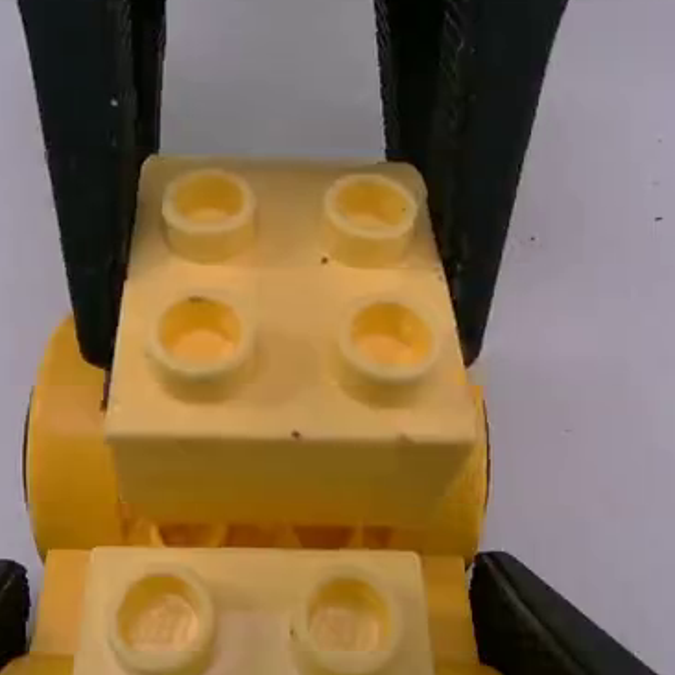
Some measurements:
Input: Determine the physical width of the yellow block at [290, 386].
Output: 31 millimetres.
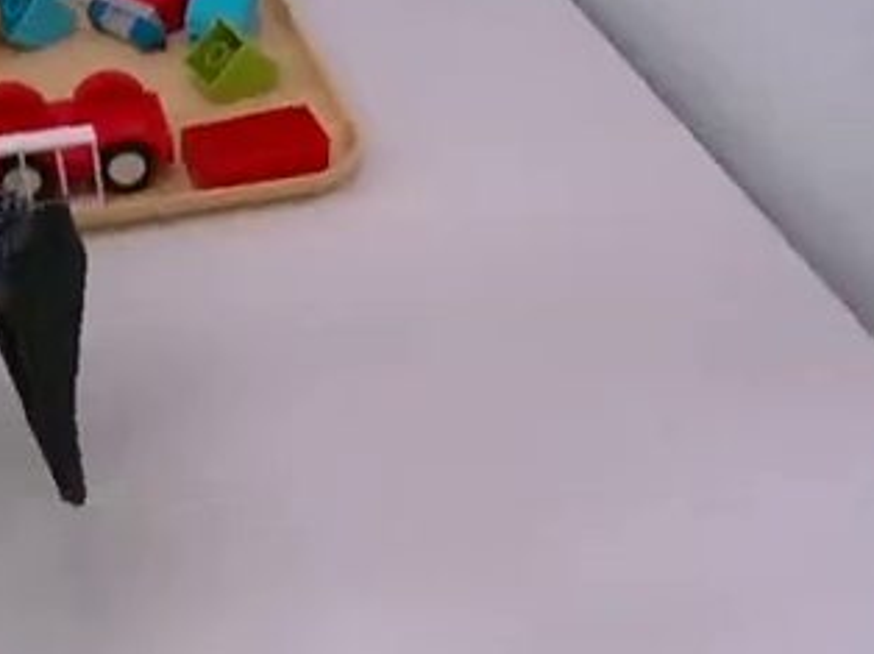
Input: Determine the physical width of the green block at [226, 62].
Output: 40 millimetres.
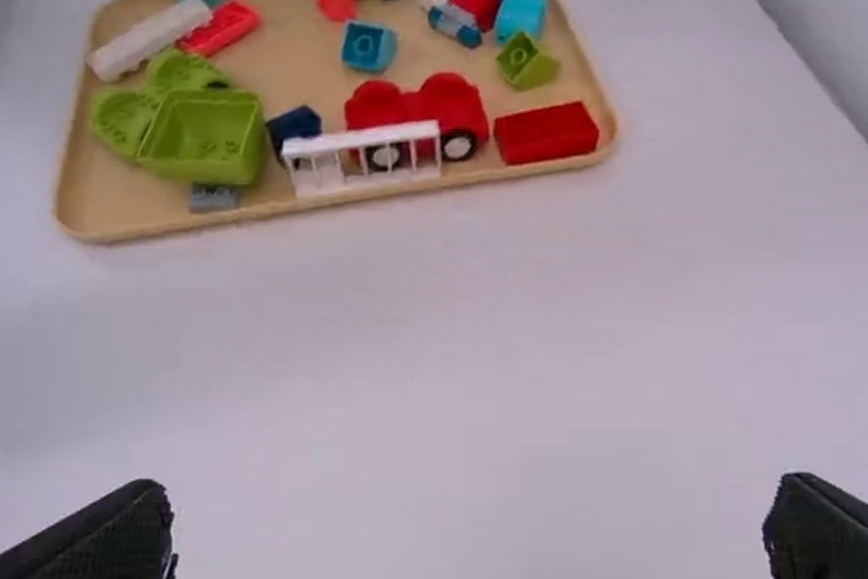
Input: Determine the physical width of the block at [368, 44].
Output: 39 millimetres.
